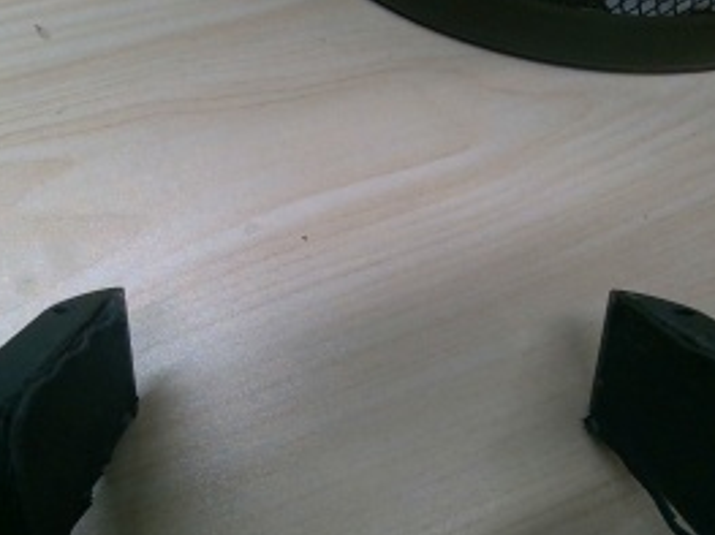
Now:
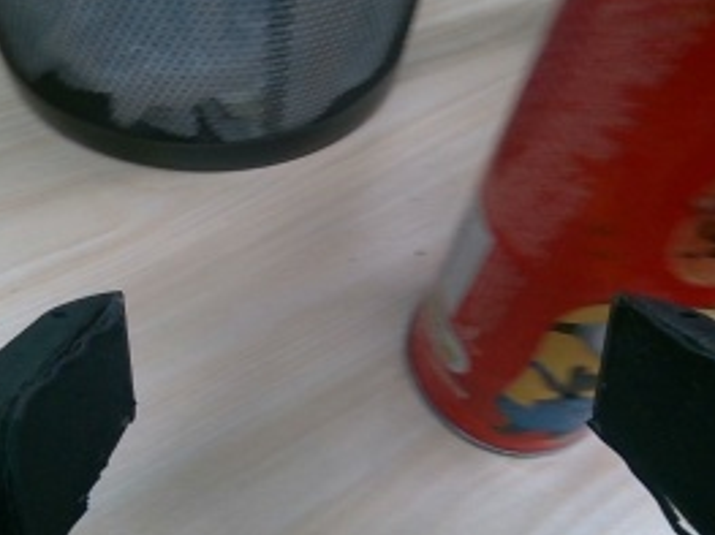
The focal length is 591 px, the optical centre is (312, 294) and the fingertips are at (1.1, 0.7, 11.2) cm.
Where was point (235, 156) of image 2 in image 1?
[643, 45]
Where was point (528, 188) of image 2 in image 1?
out of view
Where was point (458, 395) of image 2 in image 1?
out of view
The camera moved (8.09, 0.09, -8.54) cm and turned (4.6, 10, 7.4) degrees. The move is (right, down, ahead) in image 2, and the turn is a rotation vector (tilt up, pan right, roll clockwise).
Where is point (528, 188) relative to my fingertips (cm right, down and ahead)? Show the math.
Same point in image 1: out of view, so can't triangulate
Depth by eye ~ 12.8 cm
Right of the camera = (x - centre x) * depth / focal length = (528 - 312) * 12.8 / 591 = 4.7 cm
Down from the camera = (y - centre y) * depth / focal length = (188 - 294) * 12.8 / 591 = -2.3 cm
From the fingertips = (right, down, depth) - fingertips = (4.7, -2.3, 12.8) - (1.1, 0.7, 11.2) = (3.6, -3.0, 1.6) cm
Is that point where the fingertips would close? no
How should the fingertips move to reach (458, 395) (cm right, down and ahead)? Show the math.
Same point in image 1: out of view, so can't triangulate
Depth by eye ~ 17.9 cm
Right of the camera = (x - centre x) * depth / focal length = (458 - 312) * 17.9 / 591 = 4.4 cm
Down from the camera = (y - centre y) * depth / focal length = (395 - 294) * 17.9 / 591 = 3.1 cm
From the fingertips = (right, down, depth) - fingertips = (4.4, 3.1, 17.9) - (1.1, 0.7, 11.2) = (3.3, 2.4, 6.7) cm
Is that point where the fingertips would close? no
